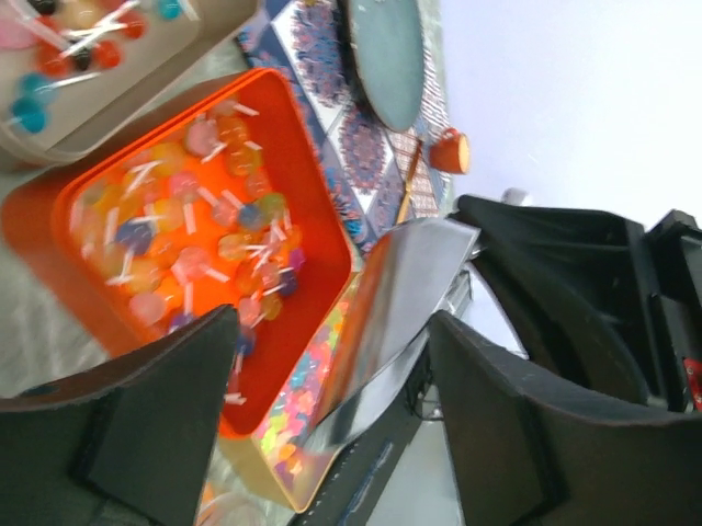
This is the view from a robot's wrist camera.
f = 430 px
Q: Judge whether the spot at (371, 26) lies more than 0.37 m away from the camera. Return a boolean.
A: true
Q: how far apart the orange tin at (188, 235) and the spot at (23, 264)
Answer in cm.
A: Best guess: 9.8 cm.
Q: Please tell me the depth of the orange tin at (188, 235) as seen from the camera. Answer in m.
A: It's 0.292 m away.
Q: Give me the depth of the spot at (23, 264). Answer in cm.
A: 21.1 cm.
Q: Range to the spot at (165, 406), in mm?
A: The depth is 95 mm.
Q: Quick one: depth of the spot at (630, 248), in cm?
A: Close to 18.6 cm.
